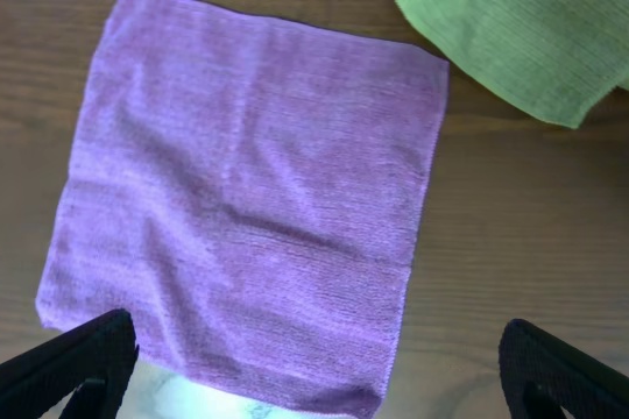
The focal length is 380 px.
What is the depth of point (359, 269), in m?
0.290
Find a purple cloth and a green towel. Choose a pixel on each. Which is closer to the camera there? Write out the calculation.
Purple cloth: at (238, 220), depth ≈ 30.1 cm
Green towel: at (550, 51), depth ≈ 26.7 cm
Comparison: 26.7 < 30.1
Closer to the camera: green towel
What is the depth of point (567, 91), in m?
0.272
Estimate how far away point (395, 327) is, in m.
0.286
